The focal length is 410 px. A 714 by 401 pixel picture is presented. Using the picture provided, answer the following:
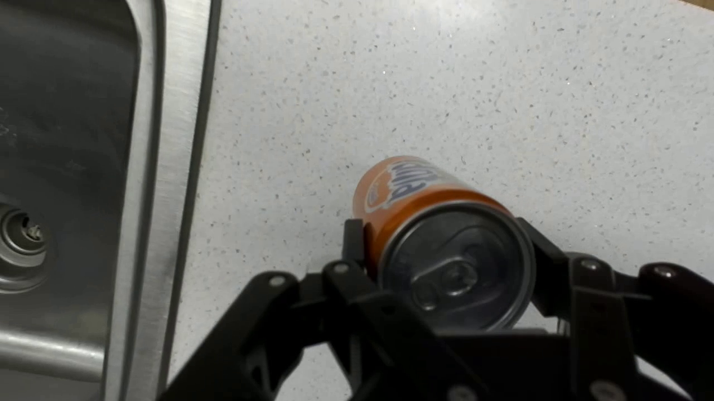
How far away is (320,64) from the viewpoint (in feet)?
0.936

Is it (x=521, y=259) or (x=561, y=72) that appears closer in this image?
(x=521, y=259)

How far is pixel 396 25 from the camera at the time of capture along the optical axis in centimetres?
28.2

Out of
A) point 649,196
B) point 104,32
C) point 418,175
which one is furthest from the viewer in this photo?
point 649,196

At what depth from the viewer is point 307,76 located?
287mm

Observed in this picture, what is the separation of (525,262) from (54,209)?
33.9 cm

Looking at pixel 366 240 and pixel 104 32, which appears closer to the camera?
pixel 366 240

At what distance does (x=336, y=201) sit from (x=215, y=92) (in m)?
0.116

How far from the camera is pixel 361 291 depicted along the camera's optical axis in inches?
4.32

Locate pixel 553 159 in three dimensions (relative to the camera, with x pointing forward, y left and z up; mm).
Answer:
(314, -149, 32)

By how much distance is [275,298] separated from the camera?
107 mm

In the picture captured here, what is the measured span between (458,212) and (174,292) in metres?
0.260

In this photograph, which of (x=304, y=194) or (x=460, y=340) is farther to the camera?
(x=304, y=194)

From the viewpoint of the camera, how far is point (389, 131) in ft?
0.987

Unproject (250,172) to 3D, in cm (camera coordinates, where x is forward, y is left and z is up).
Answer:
(30.3, 8.0, 2.1)

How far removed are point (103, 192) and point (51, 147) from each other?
0.048m

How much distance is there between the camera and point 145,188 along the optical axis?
292mm

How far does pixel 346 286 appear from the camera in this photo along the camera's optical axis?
11.3cm

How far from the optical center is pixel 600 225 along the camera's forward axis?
1.086 feet

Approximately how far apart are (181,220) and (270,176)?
7.2 centimetres

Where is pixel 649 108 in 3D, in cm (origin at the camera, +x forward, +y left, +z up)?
(30.9, -21.9, 7.0)

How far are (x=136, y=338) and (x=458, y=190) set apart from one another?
293 mm

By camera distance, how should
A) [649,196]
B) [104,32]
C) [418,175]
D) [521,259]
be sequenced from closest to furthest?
[521,259], [418,175], [104,32], [649,196]
